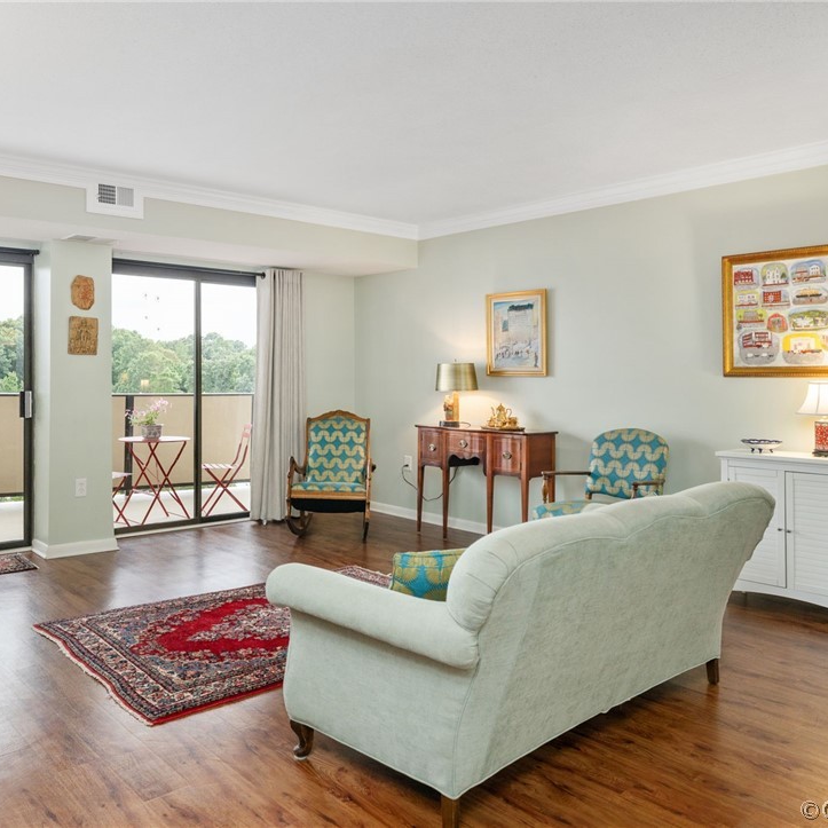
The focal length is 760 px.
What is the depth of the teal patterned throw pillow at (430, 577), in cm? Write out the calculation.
Edge pixels: (389, 587), (463, 549)
Physical size ≈ 24.4 cm
Apparent size = √((463 - 389)² + (587 - 549)²) = 83 px
Depth = focal length · physical size / apparent size = 760 · 24.4 / 83 = 223.4 cm
